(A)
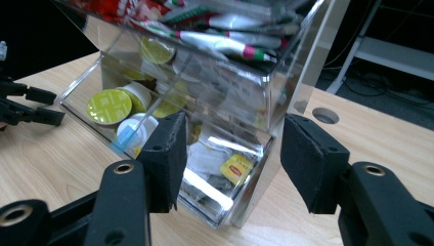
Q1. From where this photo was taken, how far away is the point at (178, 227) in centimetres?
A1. 25.6

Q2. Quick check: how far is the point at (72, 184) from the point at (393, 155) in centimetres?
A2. 48.0

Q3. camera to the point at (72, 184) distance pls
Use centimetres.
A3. 29.0

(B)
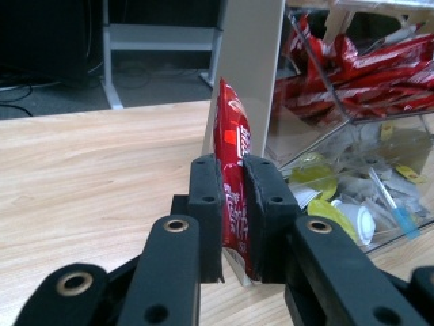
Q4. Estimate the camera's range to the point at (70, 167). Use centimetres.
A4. 37.6

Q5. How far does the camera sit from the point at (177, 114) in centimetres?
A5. 52.6

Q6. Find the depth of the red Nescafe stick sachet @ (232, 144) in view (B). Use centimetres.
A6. 12.1

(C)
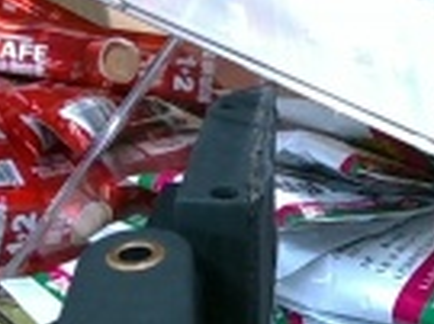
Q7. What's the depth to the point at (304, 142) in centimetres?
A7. 19.3

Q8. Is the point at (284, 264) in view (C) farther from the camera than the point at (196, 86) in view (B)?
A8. No.

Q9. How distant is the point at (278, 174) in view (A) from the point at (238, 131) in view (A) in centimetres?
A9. 12.5

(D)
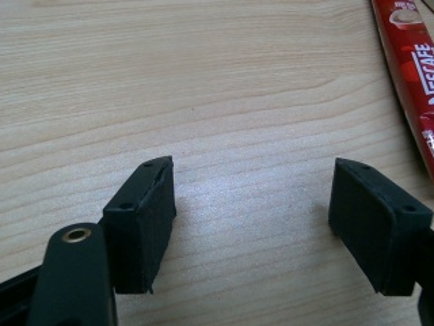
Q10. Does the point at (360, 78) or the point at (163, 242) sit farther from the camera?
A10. point at (360, 78)

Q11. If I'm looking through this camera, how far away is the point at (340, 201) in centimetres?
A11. 8.6

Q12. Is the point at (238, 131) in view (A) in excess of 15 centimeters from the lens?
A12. Yes.

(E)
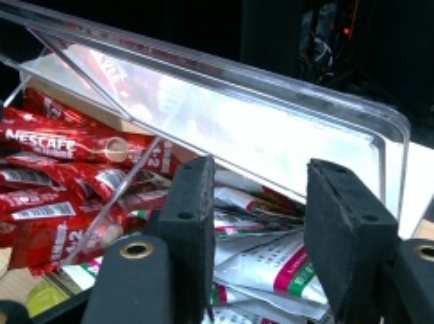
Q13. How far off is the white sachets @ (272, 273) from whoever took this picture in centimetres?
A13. 16.7

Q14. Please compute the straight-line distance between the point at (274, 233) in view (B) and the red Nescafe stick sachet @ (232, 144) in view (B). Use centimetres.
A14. 5.2

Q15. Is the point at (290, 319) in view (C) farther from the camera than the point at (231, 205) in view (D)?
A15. Yes.

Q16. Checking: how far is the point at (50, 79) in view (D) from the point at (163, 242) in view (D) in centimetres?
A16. 10.9

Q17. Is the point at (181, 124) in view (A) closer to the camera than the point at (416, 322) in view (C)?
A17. Yes.

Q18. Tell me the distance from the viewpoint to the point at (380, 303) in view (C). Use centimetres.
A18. 16.2

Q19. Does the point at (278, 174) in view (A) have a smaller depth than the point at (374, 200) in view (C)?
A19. No.

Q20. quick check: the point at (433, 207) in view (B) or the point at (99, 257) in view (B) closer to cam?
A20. point at (99, 257) in view (B)

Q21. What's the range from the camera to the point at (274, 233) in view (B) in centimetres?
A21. 7.7

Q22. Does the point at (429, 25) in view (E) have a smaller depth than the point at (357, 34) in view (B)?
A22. No.

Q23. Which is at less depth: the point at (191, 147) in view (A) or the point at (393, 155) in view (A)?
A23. point at (191, 147) in view (A)

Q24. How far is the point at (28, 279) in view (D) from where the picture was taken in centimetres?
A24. 6.3

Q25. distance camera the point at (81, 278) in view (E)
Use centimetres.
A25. 19.1

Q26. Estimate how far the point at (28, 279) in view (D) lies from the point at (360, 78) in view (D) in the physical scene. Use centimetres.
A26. 15.2

